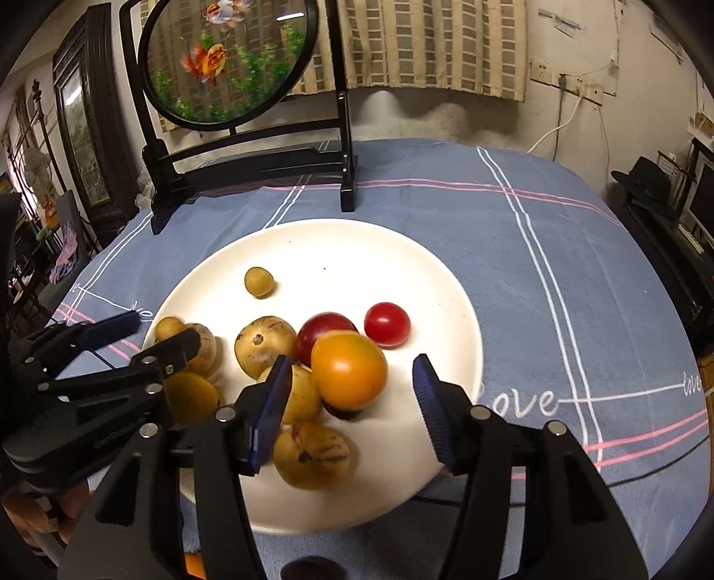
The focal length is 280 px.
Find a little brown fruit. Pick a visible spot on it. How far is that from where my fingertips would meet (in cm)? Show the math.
Where the fingertips would meet: at (355, 367), depth ≈ 12.9 cm
Little brown fruit: at (259, 281), depth ≈ 22.5 cm
Forward = object depth − fingertip depth = 22.5 − 12.9 = 9.6 cm
Right of the fingertips ≈ -8.1 cm
Down from the fingertips ≈ -4.5 cm
Straight-line distance = √(forward² + right² + down²) = √(9.6² + (-8.1)² + (-4.5)²) = 13.3 cm
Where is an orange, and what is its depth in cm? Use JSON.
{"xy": [348, 370], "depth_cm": 12.4}
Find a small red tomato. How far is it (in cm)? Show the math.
Pixel: (387, 325)
Edges: (368, 310), (408, 340)
Size in pixels = √((408 − 368)² + (340 − 310)²) = 50 px
Physical size ≈ 3.4 cm
Distance = focal length × physical size ÷ size in pixels = 280 × 3.4 ÷ 50 = 19.0 cm
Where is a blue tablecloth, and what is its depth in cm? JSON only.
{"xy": [558, 250], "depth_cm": 23.4}
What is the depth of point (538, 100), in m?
0.625
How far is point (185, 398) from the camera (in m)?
0.141
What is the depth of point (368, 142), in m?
0.496
